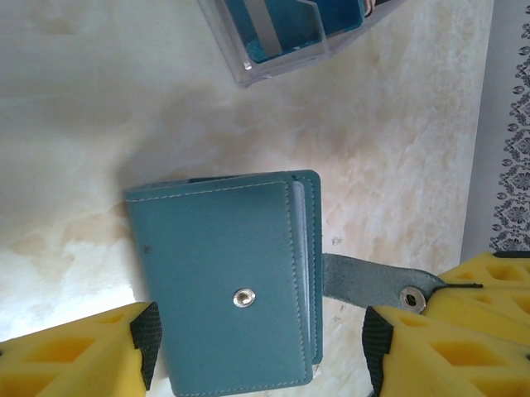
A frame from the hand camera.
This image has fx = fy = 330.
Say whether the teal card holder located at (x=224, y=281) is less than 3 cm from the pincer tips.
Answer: No.
